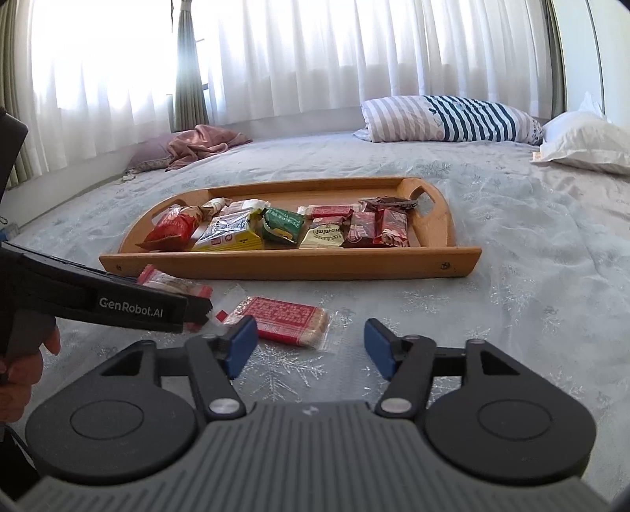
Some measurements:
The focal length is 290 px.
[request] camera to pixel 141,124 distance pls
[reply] 122.0 cm.
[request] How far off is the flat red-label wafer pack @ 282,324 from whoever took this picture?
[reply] Its depth is about 17.4 cm.
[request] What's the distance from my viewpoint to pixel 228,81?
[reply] About 153.5 cm.
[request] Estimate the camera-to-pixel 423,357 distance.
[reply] 8.0 cm, roughly.
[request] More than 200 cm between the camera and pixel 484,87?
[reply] No.
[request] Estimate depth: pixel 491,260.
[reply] Pixel 491,260 sits about 22.1 cm away.
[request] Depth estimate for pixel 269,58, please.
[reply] Roughly 143.7 cm from the viewpoint.
